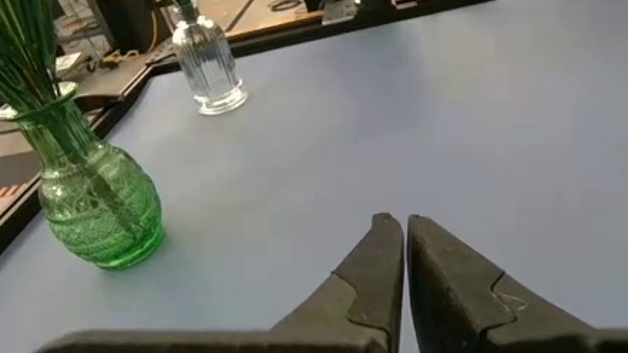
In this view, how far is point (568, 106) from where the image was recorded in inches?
14.60

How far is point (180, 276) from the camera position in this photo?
0.340m

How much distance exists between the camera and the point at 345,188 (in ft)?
1.208

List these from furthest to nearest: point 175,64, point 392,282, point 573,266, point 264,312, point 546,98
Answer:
point 175,64 > point 546,98 > point 264,312 > point 573,266 > point 392,282

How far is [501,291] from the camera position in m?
0.066

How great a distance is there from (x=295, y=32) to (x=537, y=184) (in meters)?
0.502

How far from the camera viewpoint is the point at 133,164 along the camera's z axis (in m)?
0.362

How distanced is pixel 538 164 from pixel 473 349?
302mm

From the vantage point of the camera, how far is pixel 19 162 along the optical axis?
2.797 metres

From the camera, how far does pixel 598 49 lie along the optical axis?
0.435 meters

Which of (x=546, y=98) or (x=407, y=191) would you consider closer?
(x=407, y=191)

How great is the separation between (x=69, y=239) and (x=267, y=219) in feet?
0.440

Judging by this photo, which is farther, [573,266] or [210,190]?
[210,190]

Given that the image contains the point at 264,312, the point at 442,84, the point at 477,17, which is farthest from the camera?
the point at 477,17

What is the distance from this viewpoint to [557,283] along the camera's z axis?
0.796ft

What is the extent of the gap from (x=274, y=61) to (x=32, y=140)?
38.4cm

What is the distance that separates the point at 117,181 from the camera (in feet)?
1.127

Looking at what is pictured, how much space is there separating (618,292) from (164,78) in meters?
0.653

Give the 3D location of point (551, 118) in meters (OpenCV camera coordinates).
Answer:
(0.199, -0.048, 0.365)

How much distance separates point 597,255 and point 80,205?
328mm

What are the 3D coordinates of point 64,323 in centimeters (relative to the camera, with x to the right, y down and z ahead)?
(-16.8, 10.0, 33.7)

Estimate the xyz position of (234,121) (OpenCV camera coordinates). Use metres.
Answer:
(-0.087, -0.062, 0.524)

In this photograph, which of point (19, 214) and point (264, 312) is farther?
point (19, 214)
